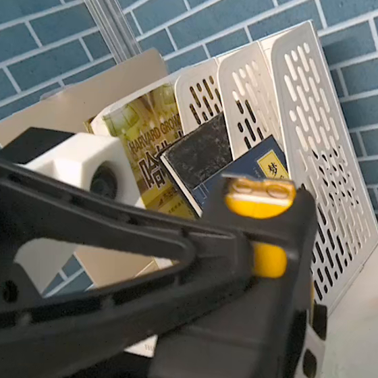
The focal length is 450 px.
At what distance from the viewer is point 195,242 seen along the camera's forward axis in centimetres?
12.9

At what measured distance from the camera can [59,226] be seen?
0.447 feet

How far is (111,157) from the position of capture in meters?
0.18

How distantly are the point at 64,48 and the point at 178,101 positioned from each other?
309 millimetres

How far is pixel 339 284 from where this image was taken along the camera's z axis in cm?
51.2

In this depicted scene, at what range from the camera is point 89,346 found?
0.343 feet

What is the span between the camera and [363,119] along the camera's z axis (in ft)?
1.90

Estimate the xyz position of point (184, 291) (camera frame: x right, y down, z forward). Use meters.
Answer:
(0.000, 0.024, 0.112)

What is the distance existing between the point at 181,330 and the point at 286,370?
0.03 meters

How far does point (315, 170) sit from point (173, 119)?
7.52 inches

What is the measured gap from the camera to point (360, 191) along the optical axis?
1.810 feet

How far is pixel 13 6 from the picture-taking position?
0.79 meters

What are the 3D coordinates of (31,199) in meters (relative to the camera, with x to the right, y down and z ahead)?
(-0.039, 0.004, 0.132)

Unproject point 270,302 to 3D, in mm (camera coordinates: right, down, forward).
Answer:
(21, 28, 114)

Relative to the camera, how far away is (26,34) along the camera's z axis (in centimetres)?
79.4

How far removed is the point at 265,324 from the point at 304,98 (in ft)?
1.37
